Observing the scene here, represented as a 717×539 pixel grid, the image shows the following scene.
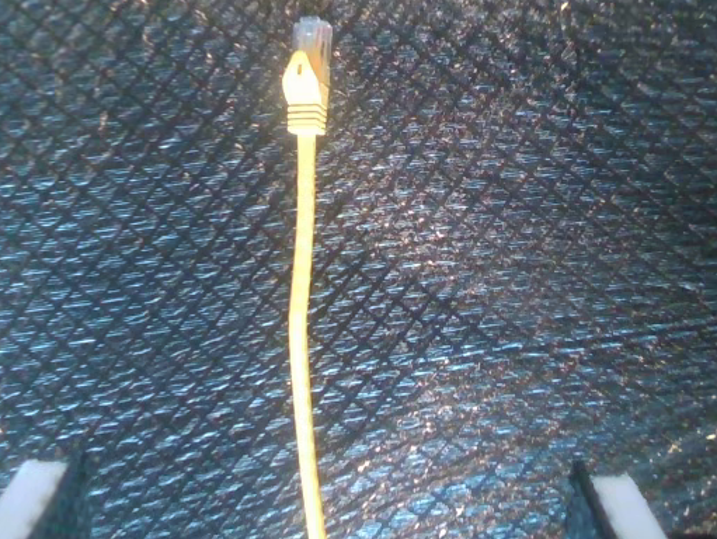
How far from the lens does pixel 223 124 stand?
29.0cm

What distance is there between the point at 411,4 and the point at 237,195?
0.286ft

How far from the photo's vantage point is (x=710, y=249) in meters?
0.303

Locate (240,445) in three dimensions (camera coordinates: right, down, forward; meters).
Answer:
(-0.040, 0.061, 0.293)

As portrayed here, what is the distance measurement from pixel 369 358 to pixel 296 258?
0.140 ft

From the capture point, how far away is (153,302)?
29.1 centimetres

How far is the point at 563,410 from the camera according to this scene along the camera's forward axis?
0.300 m

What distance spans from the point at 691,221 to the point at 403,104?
10.8 cm

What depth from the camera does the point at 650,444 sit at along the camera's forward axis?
0.302 meters

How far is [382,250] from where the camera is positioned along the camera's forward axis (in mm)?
295

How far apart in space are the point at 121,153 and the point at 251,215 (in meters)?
0.049

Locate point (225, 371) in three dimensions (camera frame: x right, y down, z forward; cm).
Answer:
(-4.6, 3.5, 29.2)

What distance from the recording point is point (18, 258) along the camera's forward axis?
28.8 centimetres

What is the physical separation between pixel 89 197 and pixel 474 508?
17.0cm

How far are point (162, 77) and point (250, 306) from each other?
0.083 meters

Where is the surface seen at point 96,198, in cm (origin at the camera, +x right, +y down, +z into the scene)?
(-8.9, -2.4, 28.8)

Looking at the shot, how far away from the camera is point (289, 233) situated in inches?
11.54

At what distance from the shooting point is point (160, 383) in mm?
291
